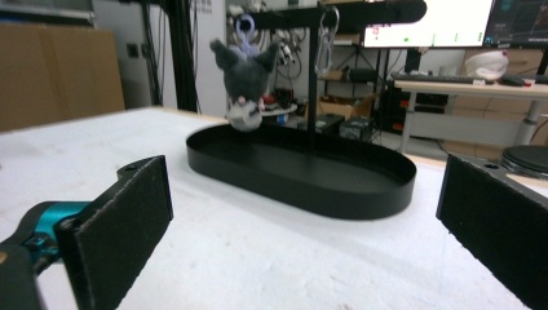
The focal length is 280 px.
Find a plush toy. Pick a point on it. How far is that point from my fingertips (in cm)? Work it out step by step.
Where the fingertips would meet: pixel (296, 176), depth ≈ 11.2 cm
Plush toy: pixel (246, 67), depth ≈ 38.3 cm
Ahead = object depth - fingertip depth = 38.3 - 11.2 = 27.1 cm
Right of the fingertips ≈ -4.6 cm
Down from the fingertips ≈ -12.8 cm
Distance = sqrt(ahead^2 + right^2 + down^2) = sqrt(27.1^2 + (-4.6)^2 + (-12.8)^2) = 30.3 cm
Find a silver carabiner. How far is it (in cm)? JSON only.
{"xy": [326, 35], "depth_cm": 34.2}
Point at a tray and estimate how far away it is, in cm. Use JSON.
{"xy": [345, 178], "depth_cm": 34.4}
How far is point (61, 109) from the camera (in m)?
1.744
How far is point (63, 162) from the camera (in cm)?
37.9
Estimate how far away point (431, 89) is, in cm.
127.0
